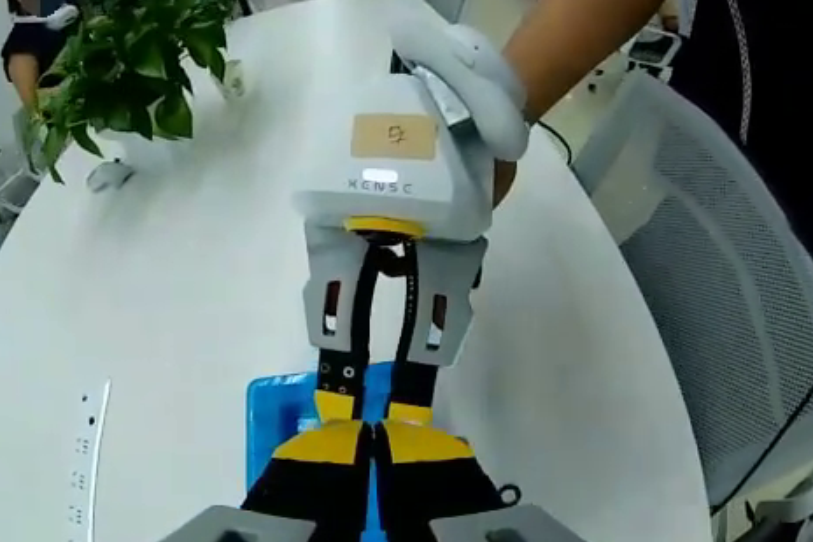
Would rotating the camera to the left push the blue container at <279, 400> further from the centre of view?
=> no
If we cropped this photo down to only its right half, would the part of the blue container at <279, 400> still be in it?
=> no
